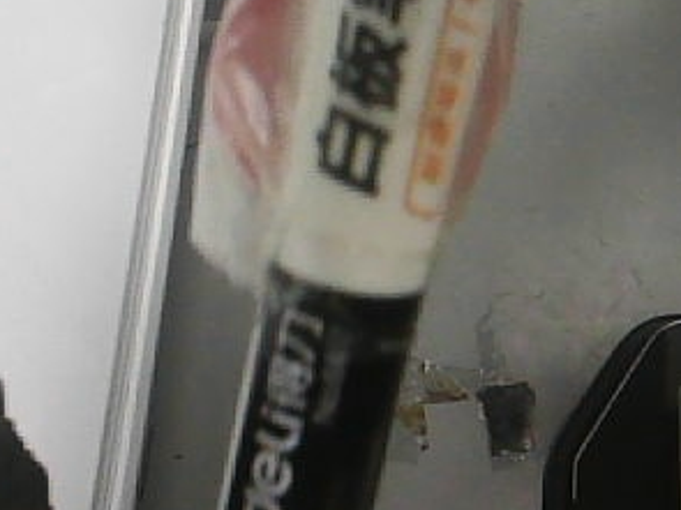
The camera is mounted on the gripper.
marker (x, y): (x=358, y=213)
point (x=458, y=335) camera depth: 1037mm
